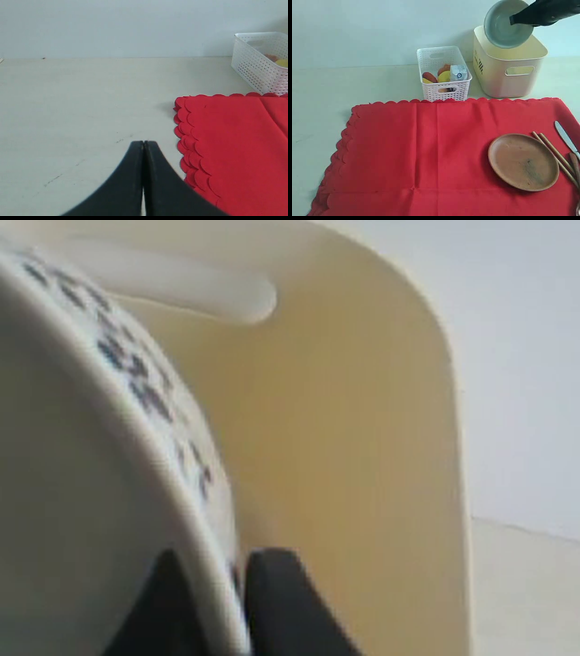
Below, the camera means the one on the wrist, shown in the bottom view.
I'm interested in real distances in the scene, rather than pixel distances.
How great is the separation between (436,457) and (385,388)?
29 mm

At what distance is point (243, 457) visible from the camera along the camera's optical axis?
0.356 m

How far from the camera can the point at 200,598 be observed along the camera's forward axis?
0.100 m

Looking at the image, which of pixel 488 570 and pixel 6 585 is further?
pixel 488 570

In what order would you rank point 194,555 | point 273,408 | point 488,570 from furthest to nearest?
point 488,570 > point 273,408 > point 194,555

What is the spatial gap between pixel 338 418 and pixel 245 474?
6.3 cm

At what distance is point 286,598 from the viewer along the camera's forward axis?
0.104m

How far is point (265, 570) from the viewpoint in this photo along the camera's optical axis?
111 millimetres

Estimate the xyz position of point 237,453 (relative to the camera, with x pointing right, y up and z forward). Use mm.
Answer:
(-20, -6, 359)

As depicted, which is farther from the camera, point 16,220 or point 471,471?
point 471,471

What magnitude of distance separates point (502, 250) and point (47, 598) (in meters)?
0.182

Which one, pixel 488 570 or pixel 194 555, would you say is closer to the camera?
pixel 194 555

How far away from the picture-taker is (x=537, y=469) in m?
0.376

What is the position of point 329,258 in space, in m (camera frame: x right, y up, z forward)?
(0.012, 0.056, 0.287)

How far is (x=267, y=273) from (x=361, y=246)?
0.035 metres

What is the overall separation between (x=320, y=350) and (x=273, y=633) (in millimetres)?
219

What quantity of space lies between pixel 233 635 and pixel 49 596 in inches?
3.04

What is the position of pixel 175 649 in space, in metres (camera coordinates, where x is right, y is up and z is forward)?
(-0.011, -0.020, 0.091)

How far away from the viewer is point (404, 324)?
27.7cm

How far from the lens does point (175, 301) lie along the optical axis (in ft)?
1.041

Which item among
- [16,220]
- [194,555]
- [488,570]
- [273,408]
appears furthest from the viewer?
[488,570]

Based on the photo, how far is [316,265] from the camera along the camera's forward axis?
0.290m

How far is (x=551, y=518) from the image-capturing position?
0.405m
